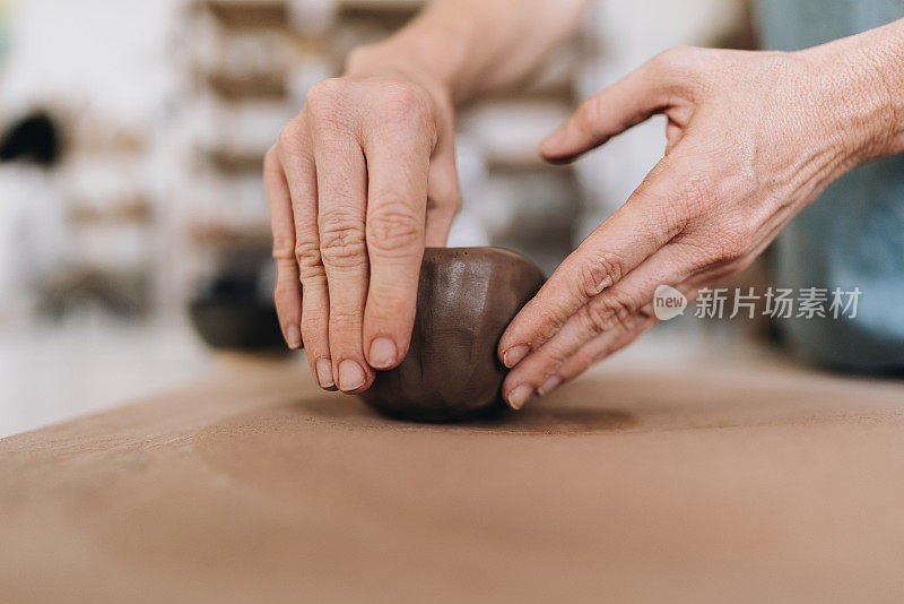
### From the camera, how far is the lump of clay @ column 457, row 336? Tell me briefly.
That's 9.6 inches.

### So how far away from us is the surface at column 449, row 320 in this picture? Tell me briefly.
I'd say 9.6 inches.

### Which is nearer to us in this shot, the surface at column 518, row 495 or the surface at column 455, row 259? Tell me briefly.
The surface at column 518, row 495, by the look of it.

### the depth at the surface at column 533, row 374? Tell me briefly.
I'd estimate 10.2 inches.

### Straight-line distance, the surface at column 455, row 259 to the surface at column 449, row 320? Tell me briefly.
Best guess: 0.8 inches.

